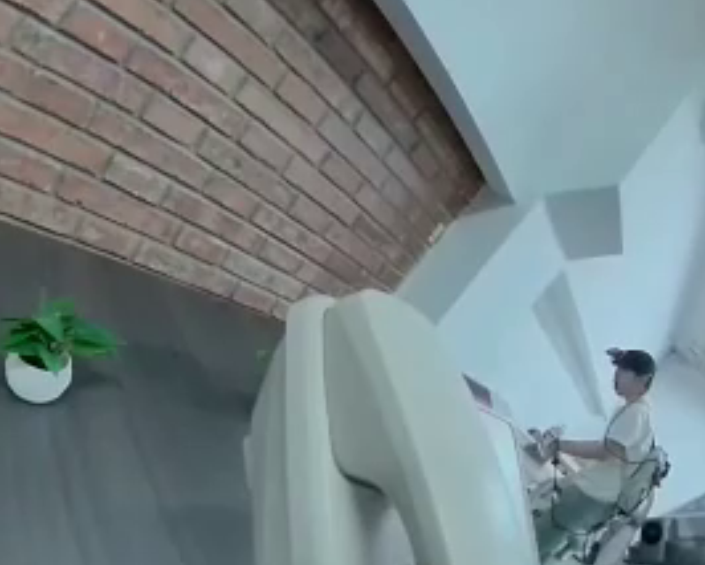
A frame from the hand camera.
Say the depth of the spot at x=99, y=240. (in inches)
Approximately 29 inches.
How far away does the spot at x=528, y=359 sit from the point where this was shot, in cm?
Maybe 219 centimeters.
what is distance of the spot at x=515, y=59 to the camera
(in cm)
About 87 centimeters from the camera.
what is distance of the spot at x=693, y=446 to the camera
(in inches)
Around 139 inches.
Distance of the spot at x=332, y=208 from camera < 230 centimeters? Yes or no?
yes
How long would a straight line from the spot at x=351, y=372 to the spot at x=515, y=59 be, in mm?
Looks like 1009 millimeters.
